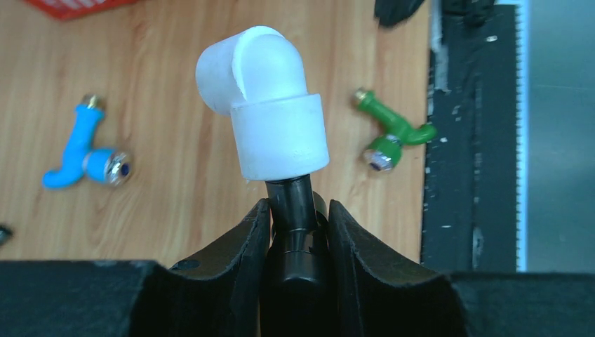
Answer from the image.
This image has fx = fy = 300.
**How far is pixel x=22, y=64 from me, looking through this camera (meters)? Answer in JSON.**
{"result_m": 0.349}

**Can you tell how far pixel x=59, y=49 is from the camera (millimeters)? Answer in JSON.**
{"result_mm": 354}

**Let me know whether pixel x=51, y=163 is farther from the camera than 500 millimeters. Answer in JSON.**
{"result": false}

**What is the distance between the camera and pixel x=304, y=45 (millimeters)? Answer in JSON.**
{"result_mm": 377}

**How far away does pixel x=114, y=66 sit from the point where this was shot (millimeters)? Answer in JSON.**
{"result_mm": 357}

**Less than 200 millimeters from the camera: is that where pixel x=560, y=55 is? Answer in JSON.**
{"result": false}

